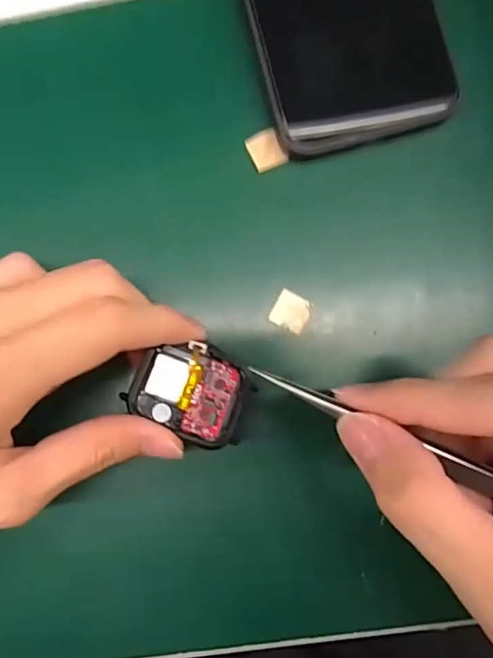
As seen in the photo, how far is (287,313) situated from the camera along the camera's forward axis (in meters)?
0.224

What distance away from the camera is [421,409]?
0.548 feet

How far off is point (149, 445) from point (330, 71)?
0.174 metres

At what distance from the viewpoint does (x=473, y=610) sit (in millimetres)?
155

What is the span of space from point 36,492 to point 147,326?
7.1 cm

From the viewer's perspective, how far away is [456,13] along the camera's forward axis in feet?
0.820

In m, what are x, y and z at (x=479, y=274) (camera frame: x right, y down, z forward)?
(0.109, -0.026, 0.261)

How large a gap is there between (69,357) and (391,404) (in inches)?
4.17

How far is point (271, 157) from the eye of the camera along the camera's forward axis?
22.9cm

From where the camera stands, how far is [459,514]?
0.504 feet

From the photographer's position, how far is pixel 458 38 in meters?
0.251

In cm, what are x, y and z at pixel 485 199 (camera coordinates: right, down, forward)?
(10.9, -6.1, 25.6)

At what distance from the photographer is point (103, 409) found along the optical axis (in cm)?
21.7

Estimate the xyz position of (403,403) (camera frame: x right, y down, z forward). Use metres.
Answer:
(0.048, 0.024, 0.170)

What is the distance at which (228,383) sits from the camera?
7.83 inches
